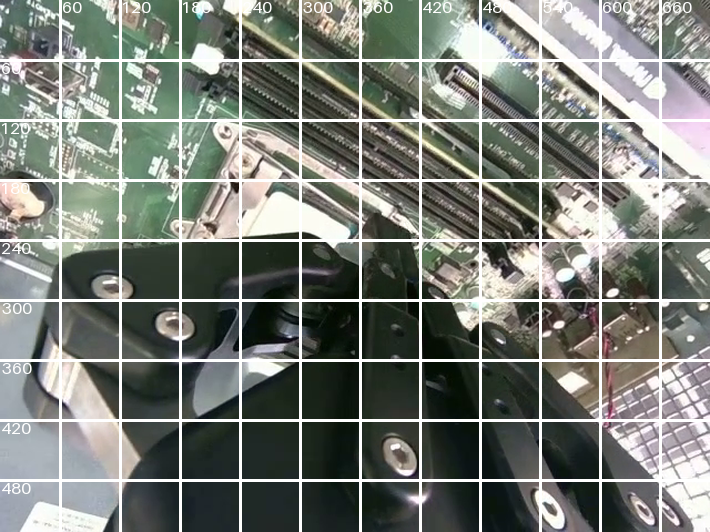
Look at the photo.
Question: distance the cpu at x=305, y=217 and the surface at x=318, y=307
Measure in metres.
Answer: 0.089 m

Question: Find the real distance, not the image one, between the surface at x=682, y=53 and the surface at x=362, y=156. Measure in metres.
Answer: 0.118 m

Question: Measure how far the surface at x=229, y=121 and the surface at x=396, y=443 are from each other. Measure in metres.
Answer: 0.149 m

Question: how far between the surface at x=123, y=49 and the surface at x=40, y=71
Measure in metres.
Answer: 0.030 m

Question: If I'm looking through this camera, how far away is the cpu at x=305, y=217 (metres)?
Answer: 0.192 m

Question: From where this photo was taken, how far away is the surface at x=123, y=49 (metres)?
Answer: 0.161 m

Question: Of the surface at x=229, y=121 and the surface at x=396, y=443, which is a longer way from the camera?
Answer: The surface at x=229, y=121

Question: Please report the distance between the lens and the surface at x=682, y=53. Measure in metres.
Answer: 0.150 m

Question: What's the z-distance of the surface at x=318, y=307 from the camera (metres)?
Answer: 0.110 m

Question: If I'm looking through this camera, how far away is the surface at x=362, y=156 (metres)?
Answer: 0.180 m

